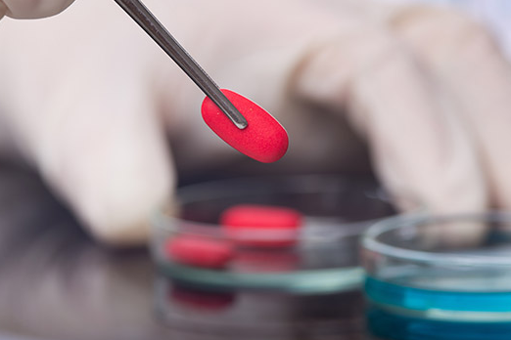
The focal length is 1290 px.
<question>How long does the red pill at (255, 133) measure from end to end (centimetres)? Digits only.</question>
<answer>1.7</answer>
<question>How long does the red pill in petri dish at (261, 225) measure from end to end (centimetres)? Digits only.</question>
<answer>2.0</answer>
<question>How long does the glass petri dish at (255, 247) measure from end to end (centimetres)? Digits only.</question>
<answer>5.7</answer>
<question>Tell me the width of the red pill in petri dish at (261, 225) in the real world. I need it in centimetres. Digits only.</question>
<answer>1.0</answer>
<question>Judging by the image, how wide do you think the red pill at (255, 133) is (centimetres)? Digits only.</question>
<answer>0.9</answer>
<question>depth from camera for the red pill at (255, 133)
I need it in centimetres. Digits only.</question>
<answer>22.7</answer>
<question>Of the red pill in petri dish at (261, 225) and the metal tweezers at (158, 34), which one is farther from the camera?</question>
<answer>red pill in petri dish</answer>
